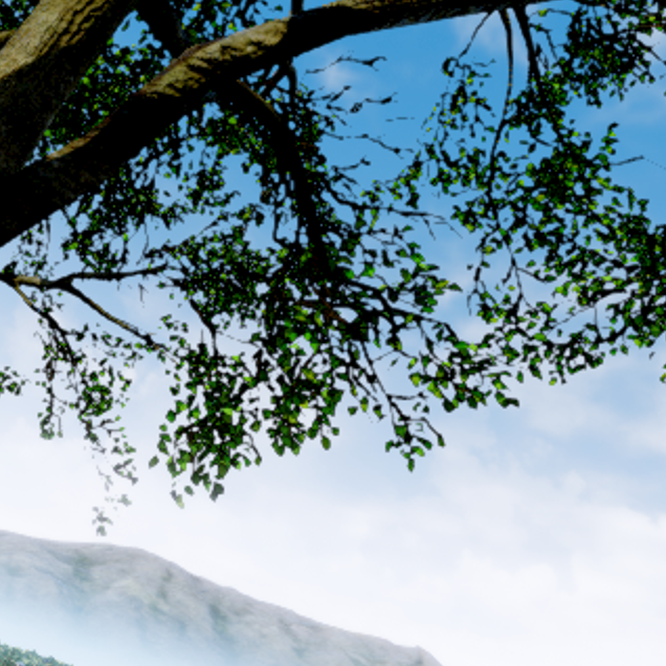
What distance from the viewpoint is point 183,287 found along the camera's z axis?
25143 mm

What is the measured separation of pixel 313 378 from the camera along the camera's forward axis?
10.3 meters

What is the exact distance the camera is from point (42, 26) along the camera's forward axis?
528 centimetres

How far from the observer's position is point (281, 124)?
7.19 m

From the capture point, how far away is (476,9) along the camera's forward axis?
6346 millimetres

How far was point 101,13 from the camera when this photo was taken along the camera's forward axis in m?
5.57

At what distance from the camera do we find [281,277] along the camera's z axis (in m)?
8.82

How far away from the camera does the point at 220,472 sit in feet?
36.1

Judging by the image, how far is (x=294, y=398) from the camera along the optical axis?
33.1 feet
